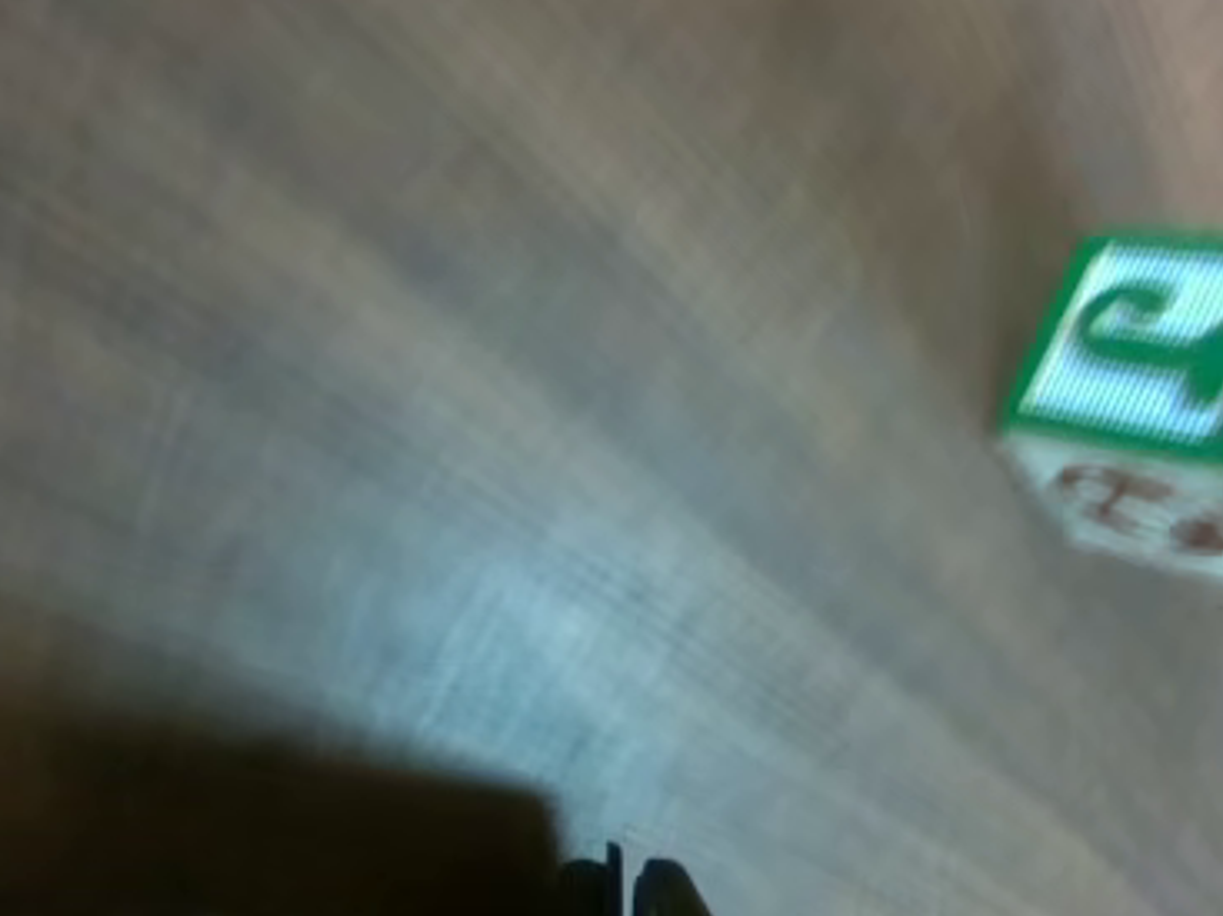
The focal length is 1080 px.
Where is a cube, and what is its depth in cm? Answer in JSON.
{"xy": [1138, 431], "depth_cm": 11.8}
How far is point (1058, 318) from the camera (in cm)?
13.0
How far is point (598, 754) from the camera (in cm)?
9.7
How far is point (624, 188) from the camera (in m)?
0.085
